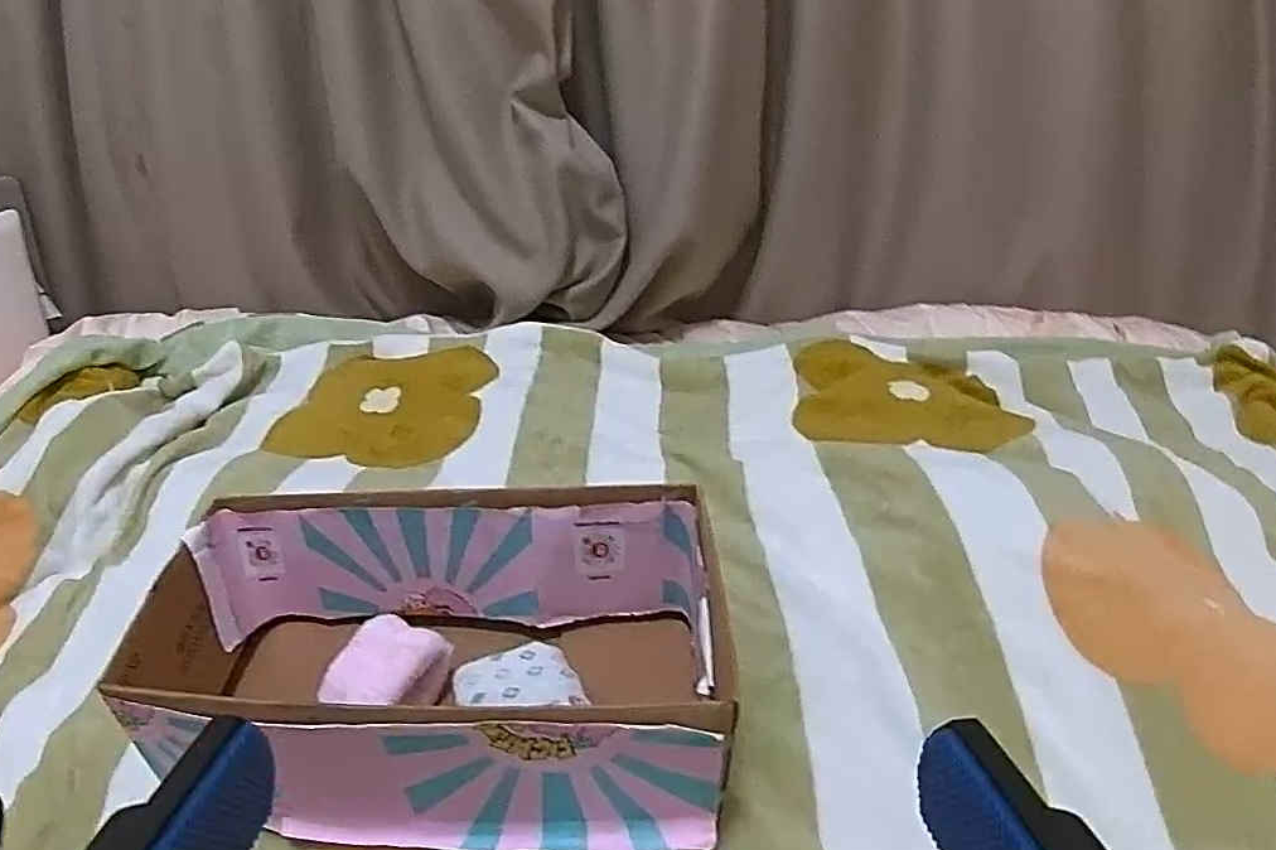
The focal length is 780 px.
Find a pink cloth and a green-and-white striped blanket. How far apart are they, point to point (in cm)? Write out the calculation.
Pink cloth: at (396, 662), depth ≈ 42.5 cm
Green-and-white striped blanket: at (1117, 554), depth ≈ 43.7 cm
Difference in the image plane ≈ 47.0 cm
Depth difference = 43.7 - 42.5 = 1.2 cm
Straight-line distance = √(difference in the image plane² + depth difference²) = √(47.0² + 1.2²) = 47.0 cm
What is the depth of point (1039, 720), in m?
0.388
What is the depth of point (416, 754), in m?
0.329
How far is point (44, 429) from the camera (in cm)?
68.6
